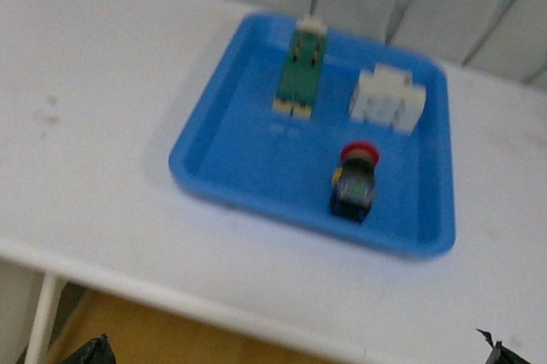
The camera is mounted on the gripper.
Carrying the green terminal block at column 296, row 93 to the white component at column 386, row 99 means a horizontal move to the right in the frame.
from the camera's view, the blue tray at column 257, row 159 is, relative to the white component, on the left.
Sliding the blue tray at column 257, row 159 over to the white component would move it in the image in this vertical direction: up.
The way the green terminal block at column 296, row 93 must go, vertically in the frame, to land at the blue tray at column 257, row 159 is down.
